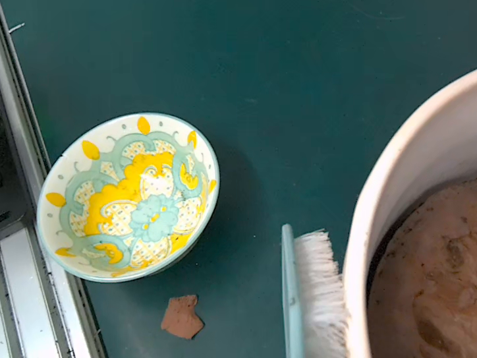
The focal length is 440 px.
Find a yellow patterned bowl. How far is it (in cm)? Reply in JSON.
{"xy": [128, 198], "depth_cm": 36.4}
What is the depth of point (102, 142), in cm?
35.0
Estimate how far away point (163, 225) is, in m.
0.349
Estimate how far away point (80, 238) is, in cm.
32.9
